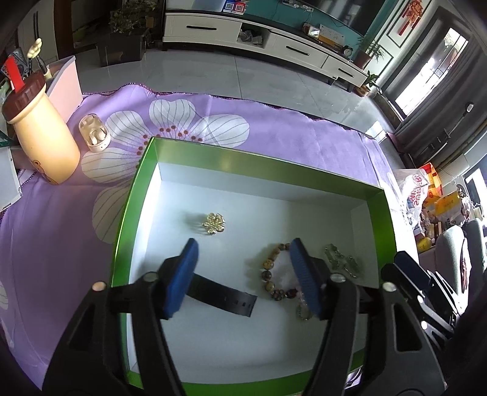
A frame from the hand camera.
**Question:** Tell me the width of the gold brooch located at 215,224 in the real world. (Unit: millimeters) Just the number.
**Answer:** 24

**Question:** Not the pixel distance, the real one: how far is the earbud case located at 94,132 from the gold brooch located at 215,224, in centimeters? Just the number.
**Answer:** 20.6

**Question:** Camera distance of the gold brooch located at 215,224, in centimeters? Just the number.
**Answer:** 18.5

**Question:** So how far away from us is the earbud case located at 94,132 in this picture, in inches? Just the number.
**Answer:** 7.2

